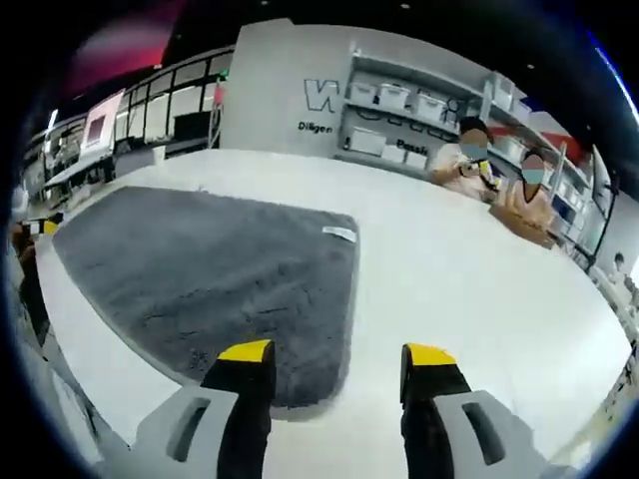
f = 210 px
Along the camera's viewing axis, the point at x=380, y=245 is 36.6 cm out.
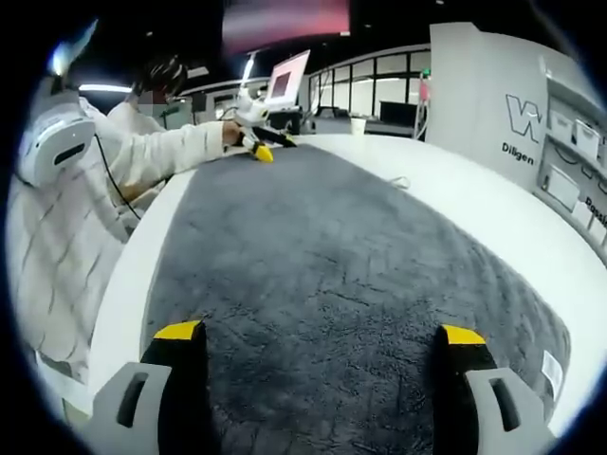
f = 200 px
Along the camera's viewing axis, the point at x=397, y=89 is 295.2 cm out.
